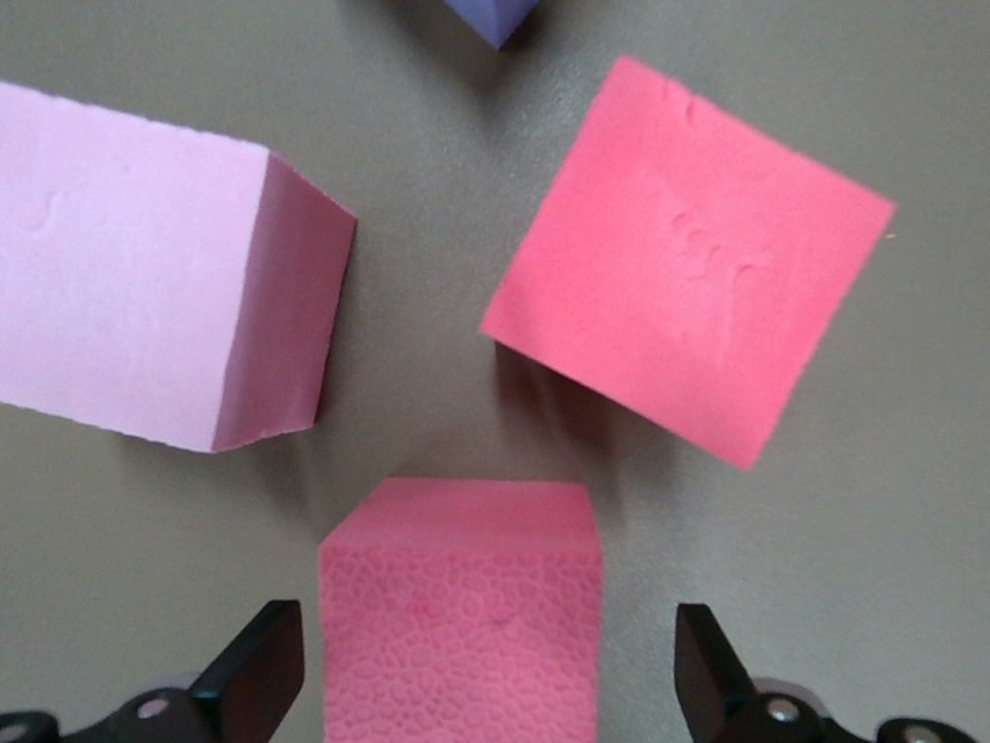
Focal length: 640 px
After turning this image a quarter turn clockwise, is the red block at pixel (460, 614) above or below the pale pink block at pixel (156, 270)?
Below.

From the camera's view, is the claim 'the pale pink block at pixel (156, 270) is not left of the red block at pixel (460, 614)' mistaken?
Yes.

